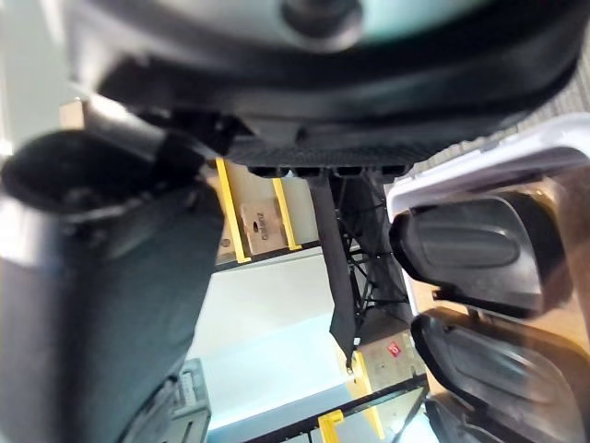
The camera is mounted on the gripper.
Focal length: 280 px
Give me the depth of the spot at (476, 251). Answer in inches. 13.2 inches
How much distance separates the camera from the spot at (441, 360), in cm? 46.3 centimetres
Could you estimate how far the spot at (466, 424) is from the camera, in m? 0.431 metres
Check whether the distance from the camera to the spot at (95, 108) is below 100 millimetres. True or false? true
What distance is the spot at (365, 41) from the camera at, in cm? 4.2 centimetres
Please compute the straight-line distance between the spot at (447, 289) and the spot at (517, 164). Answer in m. 0.188 metres
